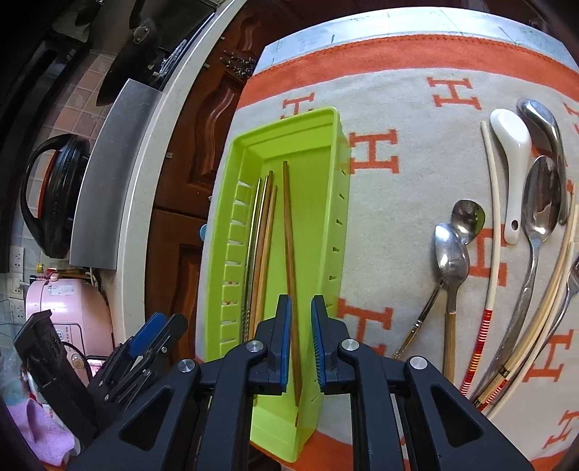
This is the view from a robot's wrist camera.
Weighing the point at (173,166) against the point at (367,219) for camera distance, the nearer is the point at (367,219).
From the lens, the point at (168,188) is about 31.7 cm away.
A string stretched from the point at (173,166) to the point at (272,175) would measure 22.1 cm.
